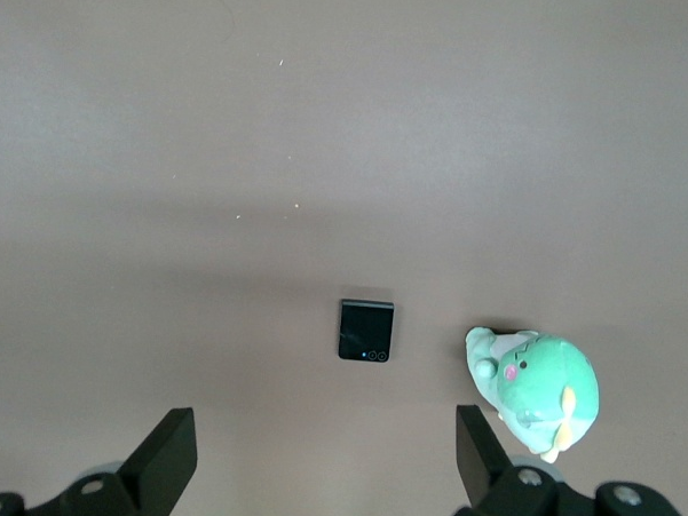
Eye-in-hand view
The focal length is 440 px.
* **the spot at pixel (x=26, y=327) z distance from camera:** 63.8 cm
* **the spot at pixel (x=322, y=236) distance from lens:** 59.7 cm
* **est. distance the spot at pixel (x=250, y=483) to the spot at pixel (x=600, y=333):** 55.5 cm
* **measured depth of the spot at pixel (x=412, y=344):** 62.0 cm
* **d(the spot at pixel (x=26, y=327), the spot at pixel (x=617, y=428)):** 86.3 cm
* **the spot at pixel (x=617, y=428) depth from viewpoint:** 63.1 cm
